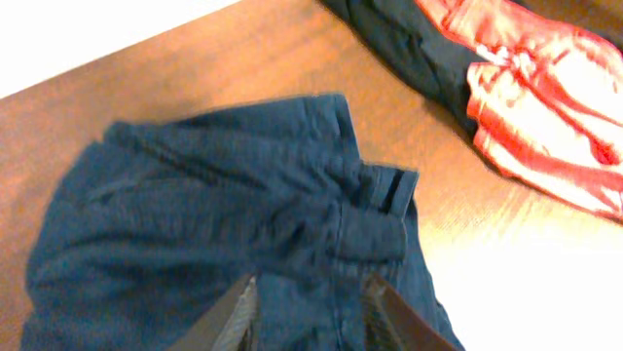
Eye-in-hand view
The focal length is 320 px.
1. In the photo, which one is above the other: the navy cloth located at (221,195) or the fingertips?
The navy cloth located at (221,195).
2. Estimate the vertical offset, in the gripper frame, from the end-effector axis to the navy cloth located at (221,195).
Down: 1.8 inches.
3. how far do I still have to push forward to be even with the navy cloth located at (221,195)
5.3 inches.
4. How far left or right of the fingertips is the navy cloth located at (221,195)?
Left: 2.7 inches.
